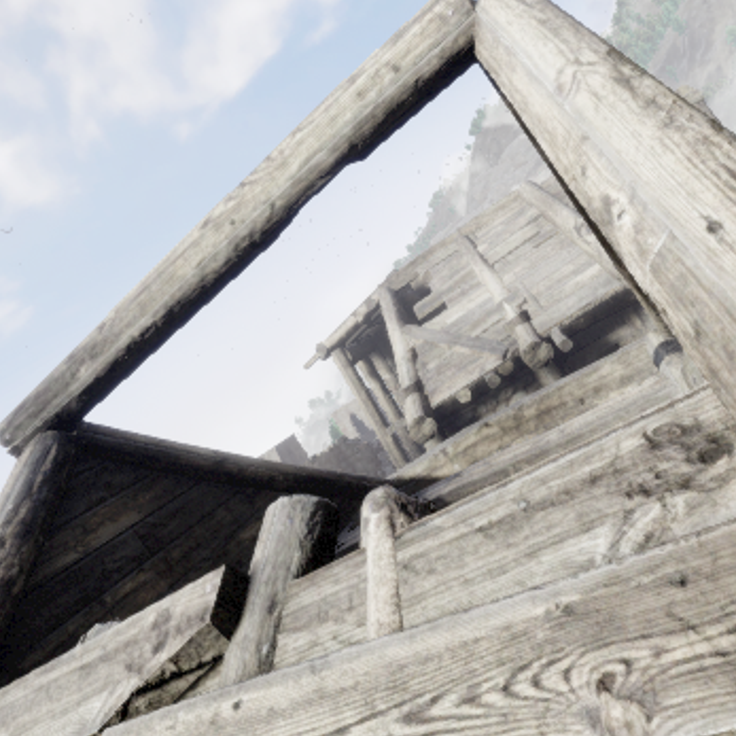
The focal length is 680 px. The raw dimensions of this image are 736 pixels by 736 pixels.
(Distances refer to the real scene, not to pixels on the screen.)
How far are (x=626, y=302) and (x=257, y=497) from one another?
8350mm

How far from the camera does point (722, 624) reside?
1.39 metres

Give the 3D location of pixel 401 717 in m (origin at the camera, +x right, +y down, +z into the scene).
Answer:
(0.08, 0.81, 1.65)

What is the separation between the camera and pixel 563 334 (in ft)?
39.5

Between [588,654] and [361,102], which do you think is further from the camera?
[361,102]

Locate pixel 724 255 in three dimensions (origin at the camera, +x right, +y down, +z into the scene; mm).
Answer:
(799, -256, 1472)

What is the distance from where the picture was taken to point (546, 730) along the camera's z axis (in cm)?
143

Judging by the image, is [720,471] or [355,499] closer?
[720,471]

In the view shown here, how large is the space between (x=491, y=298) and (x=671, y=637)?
13418 mm

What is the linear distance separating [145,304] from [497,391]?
362 inches

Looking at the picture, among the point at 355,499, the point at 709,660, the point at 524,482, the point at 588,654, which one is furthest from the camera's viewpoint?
the point at 355,499

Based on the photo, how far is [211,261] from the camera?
476 cm

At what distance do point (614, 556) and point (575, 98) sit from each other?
5.16ft

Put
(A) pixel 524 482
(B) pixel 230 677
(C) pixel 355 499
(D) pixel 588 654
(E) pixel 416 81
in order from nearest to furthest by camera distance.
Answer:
(D) pixel 588 654, (A) pixel 524 482, (B) pixel 230 677, (E) pixel 416 81, (C) pixel 355 499

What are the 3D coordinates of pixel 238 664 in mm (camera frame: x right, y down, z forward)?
(-394, 905, 2186)

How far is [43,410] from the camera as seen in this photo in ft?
18.6

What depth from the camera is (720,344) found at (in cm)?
142

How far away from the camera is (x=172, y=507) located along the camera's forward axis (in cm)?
640

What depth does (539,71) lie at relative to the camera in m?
2.67

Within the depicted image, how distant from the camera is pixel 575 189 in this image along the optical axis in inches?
91.1

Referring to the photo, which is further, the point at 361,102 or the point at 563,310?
the point at 563,310

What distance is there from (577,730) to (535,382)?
1197 cm

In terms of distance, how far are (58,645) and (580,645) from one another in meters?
4.37
